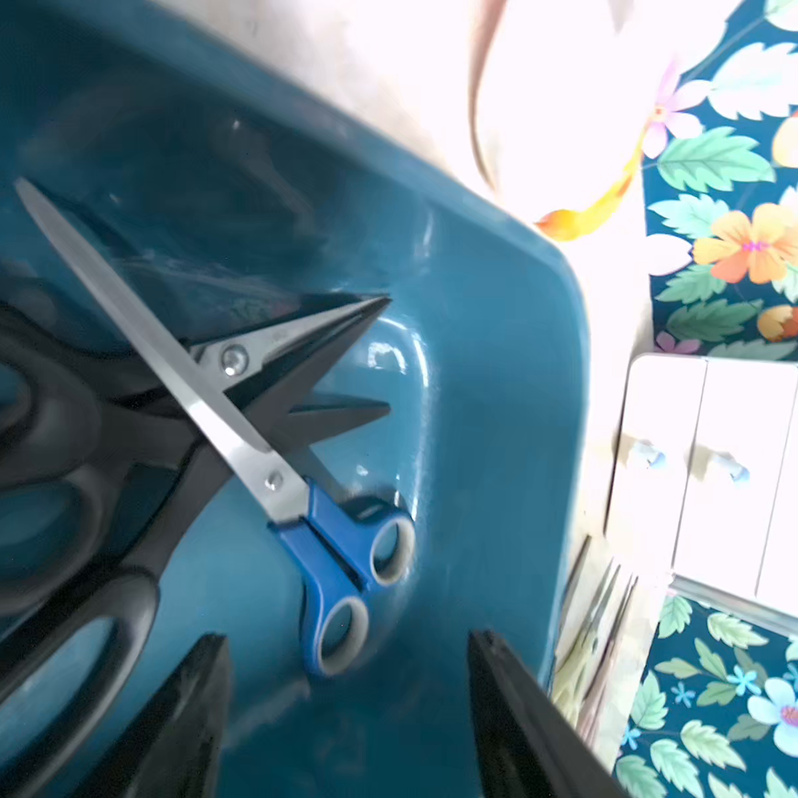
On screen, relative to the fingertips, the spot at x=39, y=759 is lower.
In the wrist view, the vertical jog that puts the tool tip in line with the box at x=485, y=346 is 3.4 cm up.
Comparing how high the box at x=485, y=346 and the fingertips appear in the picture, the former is higher.
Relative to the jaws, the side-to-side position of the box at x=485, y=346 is 4.4 cm to the right.
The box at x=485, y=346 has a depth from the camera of 15.4 cm.
